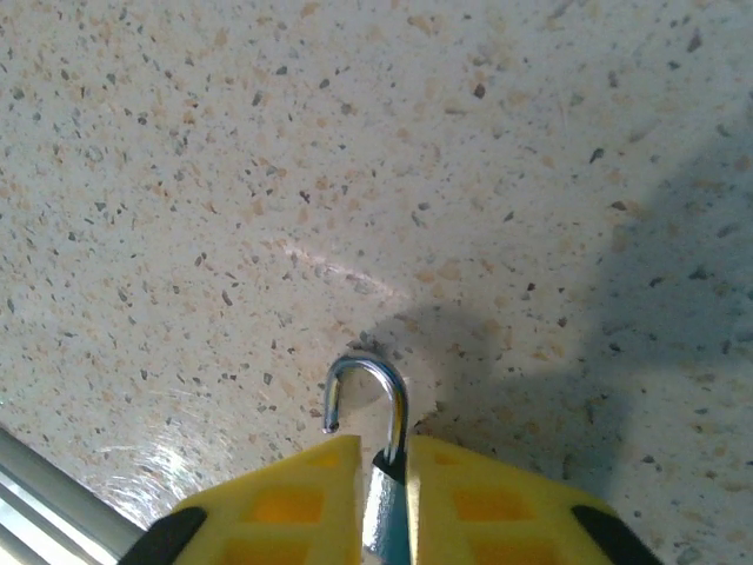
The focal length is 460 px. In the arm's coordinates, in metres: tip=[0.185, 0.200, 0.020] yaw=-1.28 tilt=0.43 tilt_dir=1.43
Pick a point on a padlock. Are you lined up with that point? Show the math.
Padlock: pixel (384, 524)
Where the gripper would land: (400, 435)
Gap right in the picture: about -0.001 m
Gap up in the picture: about -0.018 m
Picture right, in the arm's axes = (cos(yaw), sin(yaw)) = (cos(-1.28), sin(-1.28)) = (0.287, -0.958)
Picture up, in the arm's axes = (-sin(yaw), cos(yaw)) = (0.958, 0.287)
Move = gap right * picture right + gap up * picture up = -0.001 * (0.287, -0.958) + (-0.018) * (0.958, 0.287) = (-0.018, -0.004) m
Goal = tip + move = (0.185, 0.200) + (-0.018, -0.004) = (0.167, 0.196) m
Distance to move = sqrt((-0.018)^2 + (-0.004)^2) = 0.018 m
Lined up (within 0.02 m)? 0.018 < 0.02, so yes
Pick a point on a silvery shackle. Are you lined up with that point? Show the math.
Silvery shackle: pixel (398, 407)
Where the gripper would land: (400, 435)
Gap right in the picture: about -0.001 m
Gap up in the picture: about 0.006 m
Picture right, in the arm's axes = (cos(yaw), sin(yaw)) = (cos(-1.28), sin(-1.28)) = (0.287, -0.958)
Picture up, in the arm's axes = (-sin(yaw), cos(yaw)) = (0.958, 0.287)
Move = gap right * picture right + gap up * picture up = -0.001 * (0.287, -0.958) + 0.006 * (0.958, 0.287) = (0.005, 0.003) m
Goal = tip + move = (0.185, 0.200) + (0.005, 0.003) = (0.190, 0.203) m
Distance to move = sqrt(0.005^2 + 0.003^2) = 0.006 m
Lined up (within 0.02 m)? 0.006 < 0.02, so yes
